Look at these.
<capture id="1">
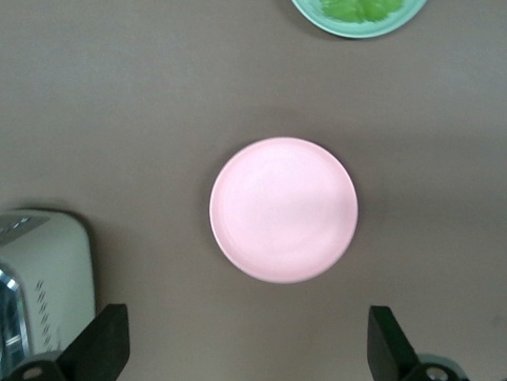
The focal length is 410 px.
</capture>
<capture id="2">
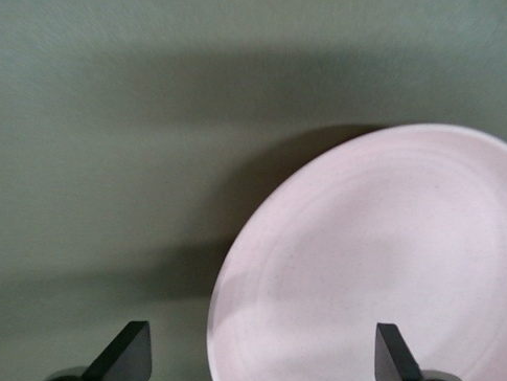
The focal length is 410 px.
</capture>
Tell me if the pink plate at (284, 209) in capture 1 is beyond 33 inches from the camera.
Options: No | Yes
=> No
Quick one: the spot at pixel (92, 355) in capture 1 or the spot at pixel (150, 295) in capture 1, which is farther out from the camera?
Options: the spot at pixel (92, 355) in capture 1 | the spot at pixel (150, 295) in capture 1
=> the spot at pixel (150, 295) in capture 1
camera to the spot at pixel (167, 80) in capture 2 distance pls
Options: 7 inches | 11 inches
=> 7 inches
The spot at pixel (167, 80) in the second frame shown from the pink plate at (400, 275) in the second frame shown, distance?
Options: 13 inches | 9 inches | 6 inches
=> 6 inches
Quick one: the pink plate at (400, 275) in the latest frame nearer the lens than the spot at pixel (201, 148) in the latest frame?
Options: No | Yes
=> No
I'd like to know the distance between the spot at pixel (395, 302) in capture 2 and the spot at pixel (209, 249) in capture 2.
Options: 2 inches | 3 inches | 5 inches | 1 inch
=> 5 inches
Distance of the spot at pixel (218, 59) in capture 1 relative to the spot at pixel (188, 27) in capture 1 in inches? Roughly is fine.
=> 2 inches
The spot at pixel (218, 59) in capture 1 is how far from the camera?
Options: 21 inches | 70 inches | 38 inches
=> 21 inches
